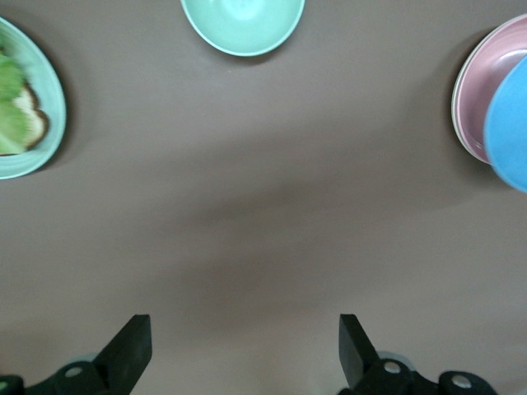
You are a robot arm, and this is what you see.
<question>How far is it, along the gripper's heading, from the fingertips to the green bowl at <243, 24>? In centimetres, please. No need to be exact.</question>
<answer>Something like 24 cm.</answer>
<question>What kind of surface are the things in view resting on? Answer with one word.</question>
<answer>Table</answer>
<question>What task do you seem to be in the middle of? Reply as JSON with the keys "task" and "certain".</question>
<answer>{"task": "possibly making a sandwich or arranging dishes", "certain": false}</answer>
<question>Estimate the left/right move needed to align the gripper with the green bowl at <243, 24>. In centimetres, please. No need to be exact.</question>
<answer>Maybe 2 cm to the left.</answer>
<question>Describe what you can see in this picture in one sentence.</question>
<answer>Two black gripper fingers reach in from the bottom over a plain grey-brown surface, with a mint green bowl at the top, a mint green plate holding bread and lettuce at the left, and stacked pink and blue dishes at the right.</answer>
